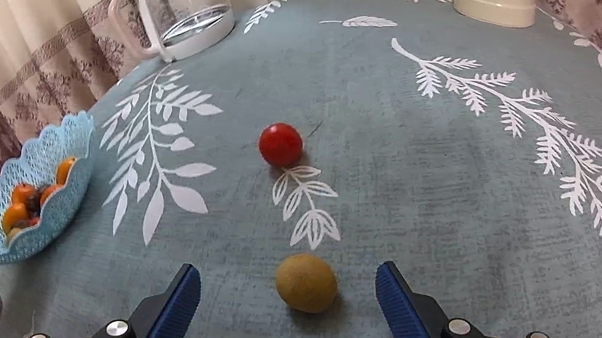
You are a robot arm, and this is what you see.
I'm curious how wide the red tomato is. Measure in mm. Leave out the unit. 29
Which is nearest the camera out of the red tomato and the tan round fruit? tan round fruit
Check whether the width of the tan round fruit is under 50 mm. Yes.
